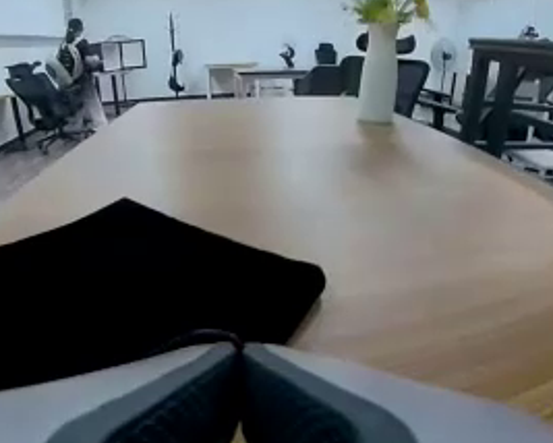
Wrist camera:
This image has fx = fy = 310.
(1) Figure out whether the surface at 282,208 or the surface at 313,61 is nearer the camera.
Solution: the surface at 282,208
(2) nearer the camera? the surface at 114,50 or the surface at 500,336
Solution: the surface at 500,336
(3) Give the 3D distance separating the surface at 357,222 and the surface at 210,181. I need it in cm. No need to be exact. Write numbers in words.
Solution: nineteen centimetres
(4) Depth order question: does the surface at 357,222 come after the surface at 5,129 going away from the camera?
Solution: nope
